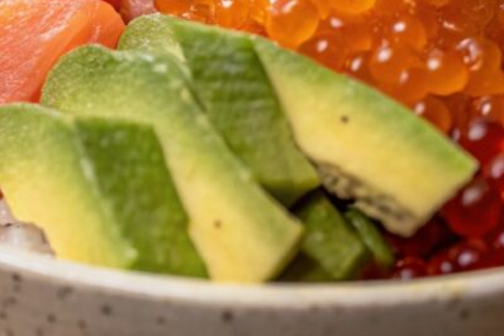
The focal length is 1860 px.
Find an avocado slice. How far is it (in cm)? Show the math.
Position in the image: (190, 157)
Edges: (84, 48), (283, 264)
Size in pixels = √((283 - 84)² + (264 - 48)²) = 294 px
Actual size ≈ 4.2 cm
Distance from the camera = focal length × actual size / size in pixels = 1860 × 4.2 / 294 = 26.6 cm
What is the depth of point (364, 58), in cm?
27.4
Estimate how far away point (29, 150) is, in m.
0.268
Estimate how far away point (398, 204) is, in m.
0.261
